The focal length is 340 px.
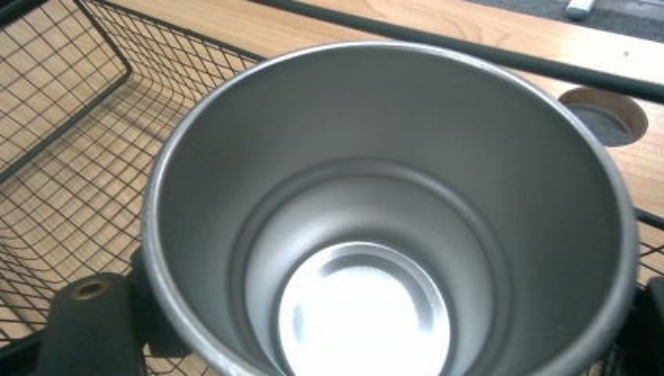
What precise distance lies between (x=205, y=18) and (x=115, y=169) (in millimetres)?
175

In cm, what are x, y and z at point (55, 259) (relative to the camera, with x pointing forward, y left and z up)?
(20.8, 17.0, -4.4)

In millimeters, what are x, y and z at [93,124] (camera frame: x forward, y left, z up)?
(265, 187, 49)

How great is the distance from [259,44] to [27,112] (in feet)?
0.663

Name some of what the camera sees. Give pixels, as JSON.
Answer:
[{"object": "empty cup", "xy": [392, 235]}]

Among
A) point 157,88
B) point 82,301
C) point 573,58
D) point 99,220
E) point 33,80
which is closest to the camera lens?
point 82,301

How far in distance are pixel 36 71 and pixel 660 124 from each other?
1.609 feet

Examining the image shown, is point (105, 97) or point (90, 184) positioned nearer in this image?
point (90, 184)

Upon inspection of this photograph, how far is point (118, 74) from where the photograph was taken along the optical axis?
28.8cm

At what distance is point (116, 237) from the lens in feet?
0.689

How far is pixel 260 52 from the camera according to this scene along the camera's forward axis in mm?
286

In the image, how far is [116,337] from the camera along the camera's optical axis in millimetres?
51

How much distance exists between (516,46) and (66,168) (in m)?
0.345

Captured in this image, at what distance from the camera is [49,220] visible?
0.734ft

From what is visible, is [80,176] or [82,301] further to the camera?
[80,176]

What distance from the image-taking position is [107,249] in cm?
20.7

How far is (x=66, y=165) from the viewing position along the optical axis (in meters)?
0.246

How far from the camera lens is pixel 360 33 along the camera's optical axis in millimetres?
280
